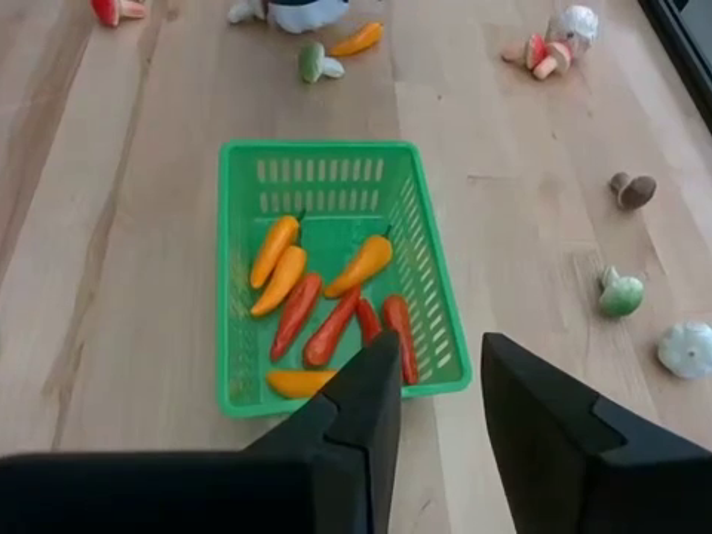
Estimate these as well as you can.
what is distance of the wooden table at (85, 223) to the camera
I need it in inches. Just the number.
11.9
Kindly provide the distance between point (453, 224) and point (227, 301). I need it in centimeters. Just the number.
17.2
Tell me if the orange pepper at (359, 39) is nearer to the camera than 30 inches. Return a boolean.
true
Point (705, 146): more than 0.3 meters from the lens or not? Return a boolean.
true
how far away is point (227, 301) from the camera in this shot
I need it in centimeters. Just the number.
22.6
